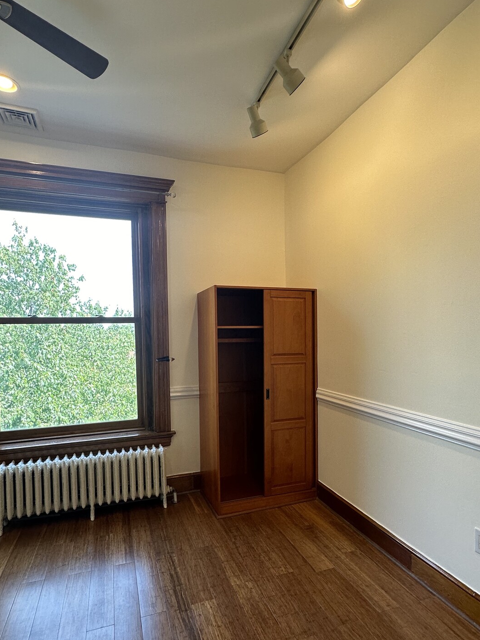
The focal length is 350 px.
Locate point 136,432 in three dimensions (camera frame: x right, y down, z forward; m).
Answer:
(-0.86, 0.95, 2.84)

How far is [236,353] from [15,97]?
2248mm

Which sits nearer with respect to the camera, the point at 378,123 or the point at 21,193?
the point at 378,123

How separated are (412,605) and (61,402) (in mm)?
2609

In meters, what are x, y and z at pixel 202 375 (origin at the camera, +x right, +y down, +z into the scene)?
(-0.31, 0.48, 2.89)

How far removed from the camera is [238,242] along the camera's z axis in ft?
10.4

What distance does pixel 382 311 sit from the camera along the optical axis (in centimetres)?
216

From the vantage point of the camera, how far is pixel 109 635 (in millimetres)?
1453

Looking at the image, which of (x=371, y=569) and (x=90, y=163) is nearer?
(x=371, y=569)

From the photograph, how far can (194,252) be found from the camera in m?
3.04

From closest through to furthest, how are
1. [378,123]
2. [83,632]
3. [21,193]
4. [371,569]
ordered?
[83,632] → [371,569] → [378,123] → [21,193]

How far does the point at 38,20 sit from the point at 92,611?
8.41 feet

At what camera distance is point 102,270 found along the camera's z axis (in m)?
2.88

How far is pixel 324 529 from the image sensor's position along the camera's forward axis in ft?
7.48

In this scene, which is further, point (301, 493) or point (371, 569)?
point (301, 493)

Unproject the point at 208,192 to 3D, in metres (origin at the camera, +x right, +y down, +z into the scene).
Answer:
(-0.27, -1.06, 3.11)

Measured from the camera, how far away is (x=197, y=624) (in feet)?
4.93

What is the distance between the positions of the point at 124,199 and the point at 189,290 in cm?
86

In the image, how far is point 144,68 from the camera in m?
2.03

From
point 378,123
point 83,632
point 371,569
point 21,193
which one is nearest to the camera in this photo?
point 83,632

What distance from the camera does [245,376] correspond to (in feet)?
10.1

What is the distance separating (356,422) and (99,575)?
182cm

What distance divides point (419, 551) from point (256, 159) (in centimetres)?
299
